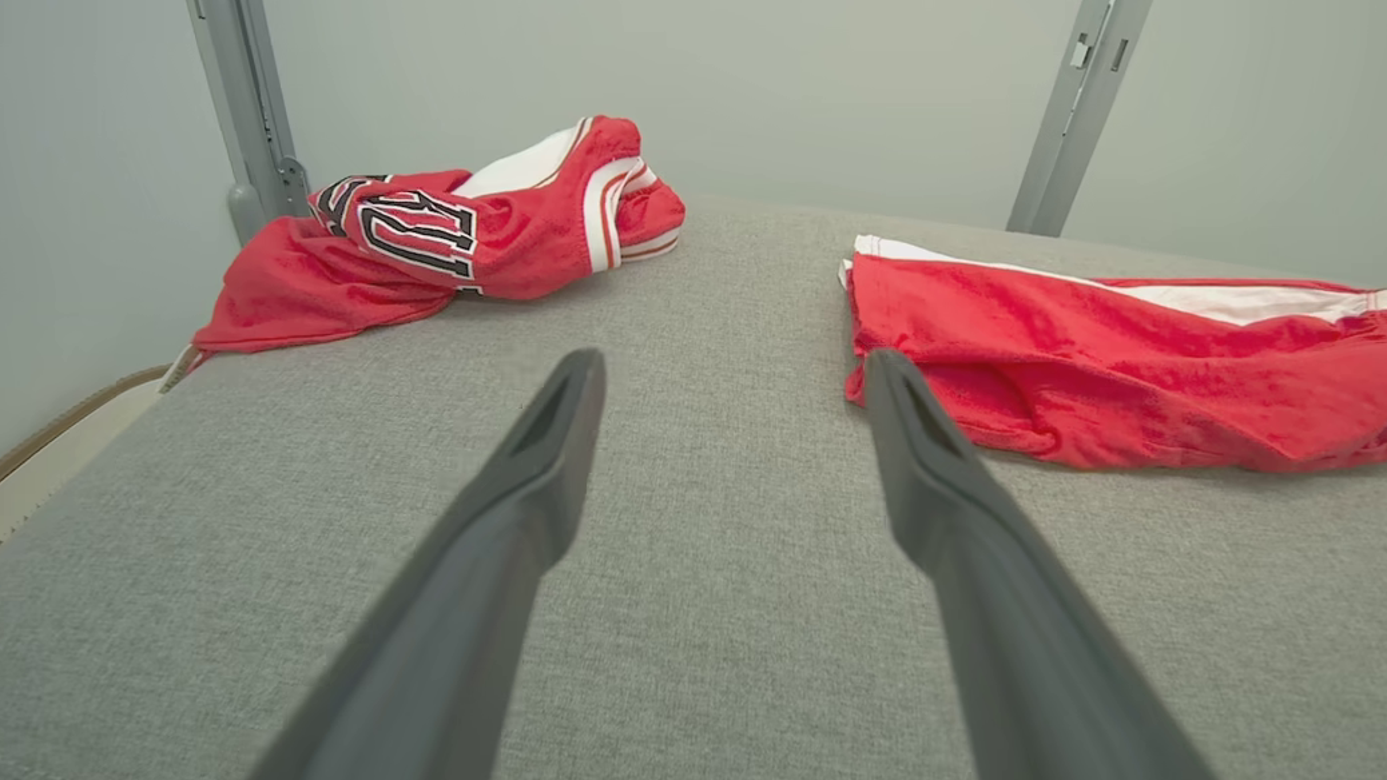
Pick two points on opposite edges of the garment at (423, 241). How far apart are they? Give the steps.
Physical size ≈ 26.3 cm
Endpoints: (222, 291), (664, 183)
Size in pixels = √((664 − 222)² + (291 − 183)²) = 455 px
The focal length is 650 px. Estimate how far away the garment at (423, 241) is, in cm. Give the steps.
Distance = focal length × physical size / size in pixels = 650 × 26.3 / 455 = 37.6 cm
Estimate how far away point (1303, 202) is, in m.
0.793
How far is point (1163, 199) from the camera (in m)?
0.813
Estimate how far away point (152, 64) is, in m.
0.616
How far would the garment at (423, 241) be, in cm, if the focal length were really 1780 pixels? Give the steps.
Distance = focal length × physical size / size in pixels = 1780 × 26.3 / 455 = 102.9 cm
